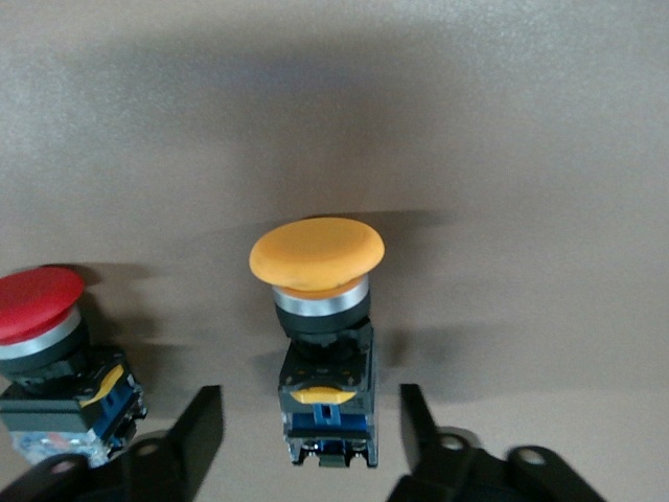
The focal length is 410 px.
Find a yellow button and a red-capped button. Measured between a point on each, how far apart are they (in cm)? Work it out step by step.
Yellow button: at (315, 253), depth ~ 11.3 cm
Red-capped button: at (38, 297), depth ~ 13.4 cm
Difference across the image ~ 9.5 cm
Depth difference = 13.4 - 11.3 = 2.1 cm
Total distance = sqrt(difference across the image**2 + depth difference**2) = sqrt(9.5**2 + 2.1**2) = 9.7 cm
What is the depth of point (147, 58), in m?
0.12
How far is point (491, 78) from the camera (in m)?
0.11
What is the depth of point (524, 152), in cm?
12.0
